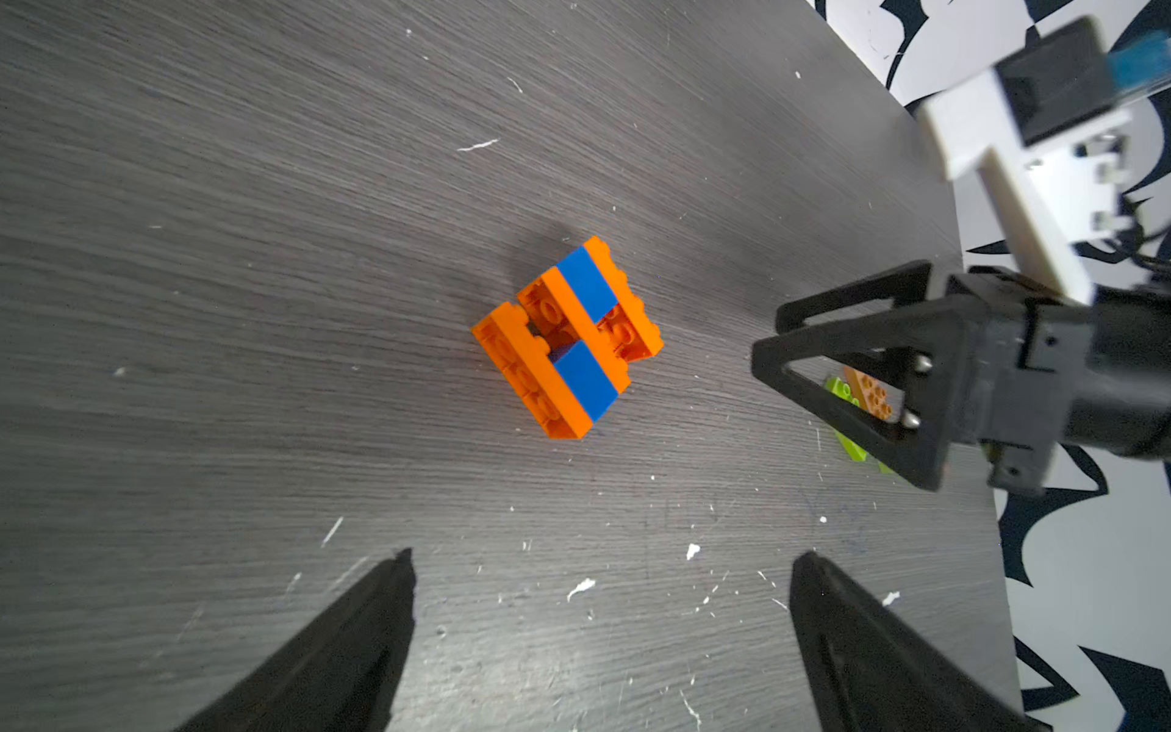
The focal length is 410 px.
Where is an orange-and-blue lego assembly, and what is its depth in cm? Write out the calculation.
Location: (563, 367)
Opposite edges: (534, 281), (618, 395)
Apparent span = sqrt((618 - 534)^2 + (395 - 281)^2) = 142 px
Actual span ≈ 6.3 cm
Depth = focal length * actual span / apparent span = 410 * 6.3 / 142 = 18.2 cm
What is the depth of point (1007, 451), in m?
0.145
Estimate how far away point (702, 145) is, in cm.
30.9
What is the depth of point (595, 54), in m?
0.265
